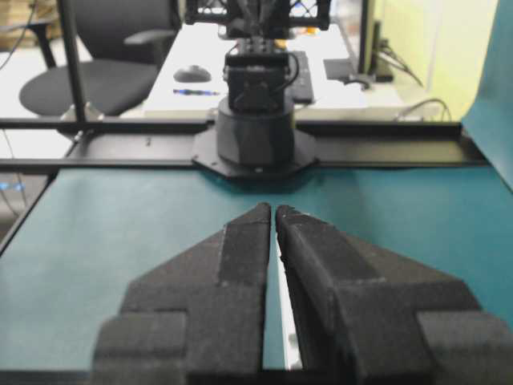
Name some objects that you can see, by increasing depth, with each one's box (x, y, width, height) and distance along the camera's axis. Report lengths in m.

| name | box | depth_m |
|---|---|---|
| black keyboard | [289, 51, 25, 53] | 1.166 |
| black computer mouse | [174, 65, 38, 18] | 1.244 |
| black computer monitor | [325, 0, 68, 82] | 1.244 |
| white desk | [143, 24, 285, 96] | 1.556 |
| black office chair | [19, 0, 161, 116] | 1.962 |

